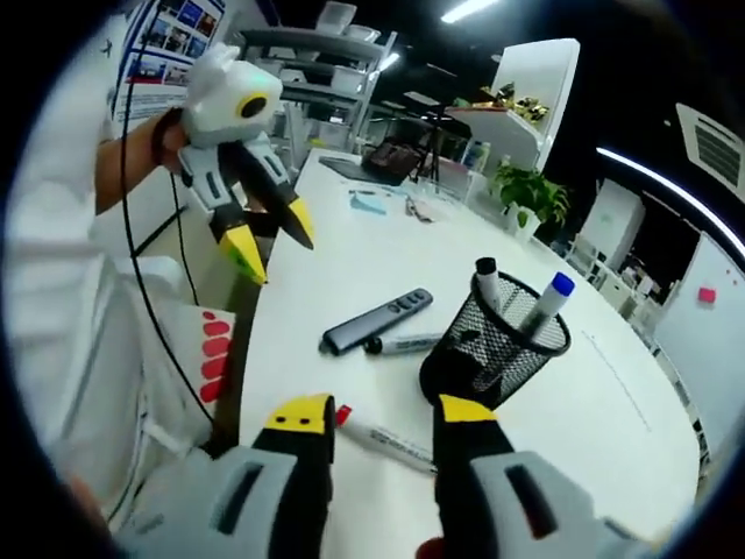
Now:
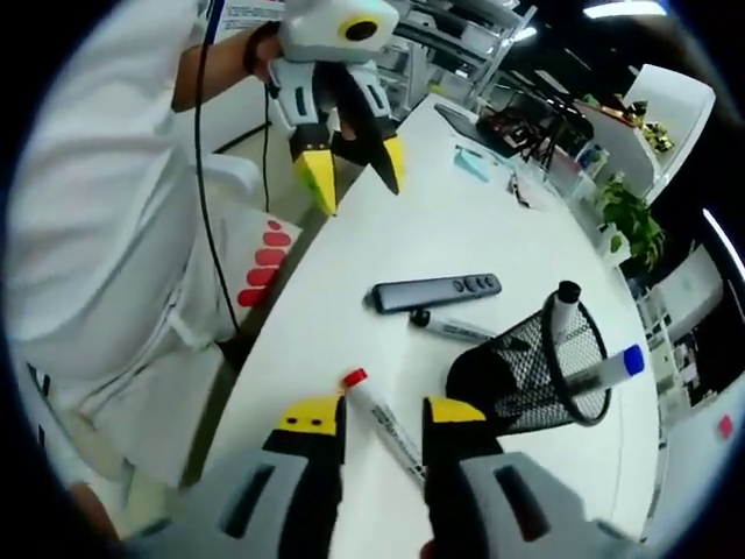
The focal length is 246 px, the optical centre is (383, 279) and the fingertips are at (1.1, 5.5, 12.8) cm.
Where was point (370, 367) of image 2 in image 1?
[350, 401]
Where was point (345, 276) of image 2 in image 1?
[295, 334]
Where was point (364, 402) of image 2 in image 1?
[360, 430]
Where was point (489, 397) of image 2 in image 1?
[464, 380]
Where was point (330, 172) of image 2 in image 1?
[252, 245]
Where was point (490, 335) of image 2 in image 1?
[438, 337]
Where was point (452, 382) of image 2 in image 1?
[426, 386]
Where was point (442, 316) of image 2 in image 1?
[392, 337]
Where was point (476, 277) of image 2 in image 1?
[407, 296]
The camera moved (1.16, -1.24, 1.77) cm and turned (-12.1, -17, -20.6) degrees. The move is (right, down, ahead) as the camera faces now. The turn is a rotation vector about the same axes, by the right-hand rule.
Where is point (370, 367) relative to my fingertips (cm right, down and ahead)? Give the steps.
Match in image 1: (350, 401)
Lens distortion: too large to triangulate
Depth by eye ≈ 16.0 cm
Right of the camera ≈ -0.9 cm
Down from the camera ≈ 6.0 cm
From the fingertips = (right, down, depth) - fingertips = (-0.9, 6.0, 16.0) - (1.1, 5.5, 12.8) = (-2.0, 0.5, 3.2) cm
Is that point where the fingertips would close? no
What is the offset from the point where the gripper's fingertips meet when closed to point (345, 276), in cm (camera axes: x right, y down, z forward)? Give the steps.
Match in image 1: (295, 334)
Lens distortion: too large to triangulate
Depth by eye ≈ 19.5 cm
Right of the camera = (x - centre x) * depth / focal length = (345 - 383) * 19.5 / 246 = -3.0 cm
Down from the camera = (y - centre y) * depth / focal length = (276 - 279) * 19.5 / 246 = -0.2 cm
From the fingertips = (right, down, depth) - fingertips = (-3.0, -0.2, 19.5) - (1.1, 5.5, 12.8) = (-4.1, -5.7, 6.7) cm
Is that point where the fingertips would close? no
